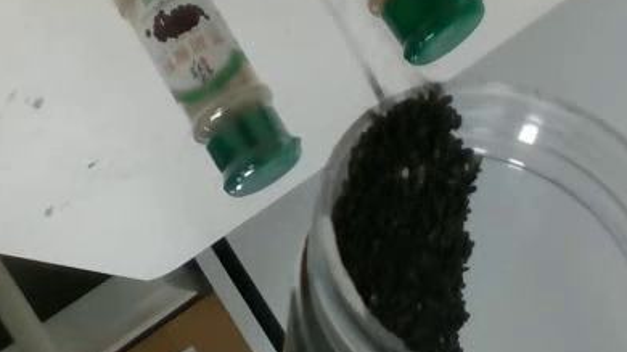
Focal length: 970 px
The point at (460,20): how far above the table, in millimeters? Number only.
105
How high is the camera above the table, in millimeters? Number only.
225
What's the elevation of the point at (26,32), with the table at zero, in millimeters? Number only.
0
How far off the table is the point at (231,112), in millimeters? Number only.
79
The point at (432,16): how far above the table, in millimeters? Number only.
99
